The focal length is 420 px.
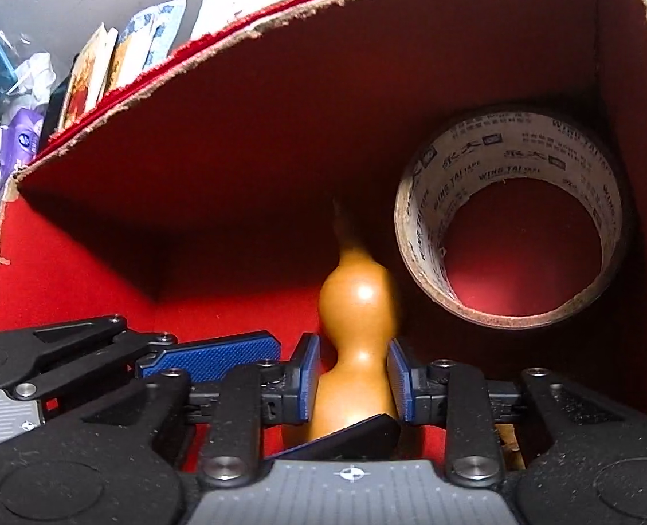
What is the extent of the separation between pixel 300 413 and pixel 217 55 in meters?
0.11

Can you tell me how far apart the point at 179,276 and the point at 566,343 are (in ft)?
0.79

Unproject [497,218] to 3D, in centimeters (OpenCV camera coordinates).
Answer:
(8.2, -2.0, 18.9)

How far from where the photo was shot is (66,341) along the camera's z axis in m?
0.14

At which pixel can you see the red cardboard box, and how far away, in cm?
(467, 58), 11.8 cm

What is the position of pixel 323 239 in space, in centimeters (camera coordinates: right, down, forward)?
(0.0, -1.3, 23.4)

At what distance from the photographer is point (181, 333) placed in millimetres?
276

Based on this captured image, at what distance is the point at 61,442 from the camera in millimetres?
57

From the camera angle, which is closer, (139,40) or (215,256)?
(215,256)

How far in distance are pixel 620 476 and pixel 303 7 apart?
12.9 cm

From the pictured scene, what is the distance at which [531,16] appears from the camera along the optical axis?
0.10m

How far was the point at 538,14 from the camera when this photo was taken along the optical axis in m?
0.09

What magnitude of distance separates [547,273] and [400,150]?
0.09m

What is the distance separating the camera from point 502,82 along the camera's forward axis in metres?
0.13

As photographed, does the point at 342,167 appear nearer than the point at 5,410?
No

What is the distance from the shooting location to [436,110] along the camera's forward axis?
0.15m

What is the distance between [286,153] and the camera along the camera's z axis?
17.9cm

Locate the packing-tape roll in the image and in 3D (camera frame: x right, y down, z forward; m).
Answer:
[510,218], at (0.087, -0.020, 0.186)

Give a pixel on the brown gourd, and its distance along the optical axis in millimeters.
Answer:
(356, 322), 149 millimeters

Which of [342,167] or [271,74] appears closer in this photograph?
[271,74]
